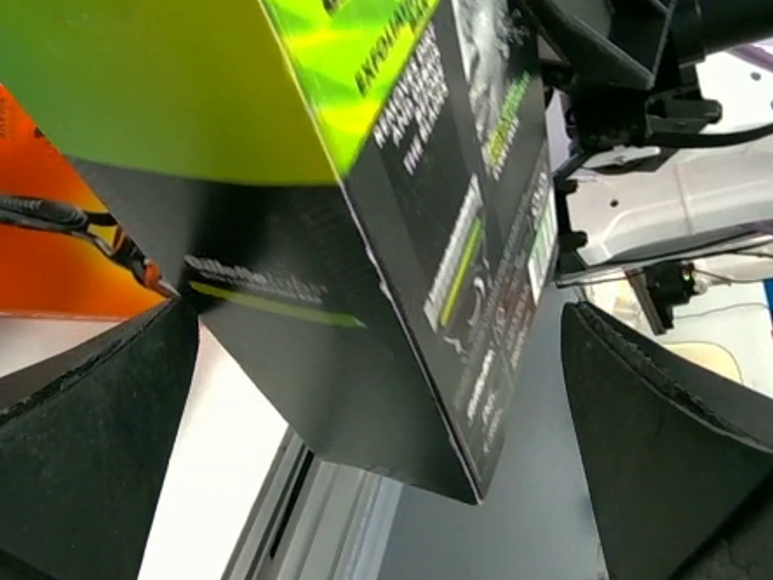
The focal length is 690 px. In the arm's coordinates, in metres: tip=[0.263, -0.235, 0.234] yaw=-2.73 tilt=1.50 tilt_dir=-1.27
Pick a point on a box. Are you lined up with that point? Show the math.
Box: at (242, 11)
Going straight down, the gripper lands at: (380, 311)
Offset right in the picture ≈ -0.079 m
Offset up in the picture ≈ -0.007 m, ignoring height (the point only appears above the landing spot because of the viewpoint)
Picture right, in the arm's axes = (cos(yaw), sin(yaw)) = (cos(-2.73), sin(-2.73)) = (-0.916, -0.400)
Picture up, in the arm's axes = (-sin(yaw), cos(yaw)) = (0.400, -0.916)
Move = offset right × picture right + offset up × picture up = -0.079 × (-0.916, -0.400) + (-0.007) × (0.400, -0.916) = (0.070, 0.038) m
Goal = tip + move = (0.263, -0.235) + (0.070, 0.038) = (0.333, -0.197) m
Length of the move = √(0.070² + 0.038²) = 0.080 m
Lined up (within 0.02 m)? 0.080 ≥ 0.02, so no
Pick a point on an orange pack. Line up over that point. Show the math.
Orange pack: at (14, 237)
Going straight down, the gripper lands at: (380, 311)
Offset right in the picture ≈ 0.001 m
Offset up in the picture ≈ 0.082 m
Picture right, in the arm's axes = (cos(yaw), sin(yaw)) = (cos(-2.73), sin(-2.73)) = (-0.916, -0.400)
Picture up, in the arm's axes = (-sin(yaw), cos(yaw)) = (0.400, -0.916)
Move = offset right × picture right + offset up × picture up = 0.001 × (-0.916, -0.400) + 0.082 × (0.400, -0.916) = (0.032, -0.076) m
Goal = tip + move = (0.263, -0.235) + (0.032, -0.076) = (0.295, -0.311) m
Length of the move = √(0.032² + (-0.076)²) = 0.082 m
Lined up to begin with (within 0.02 m)? 0.082 ≥ 0.02, so no
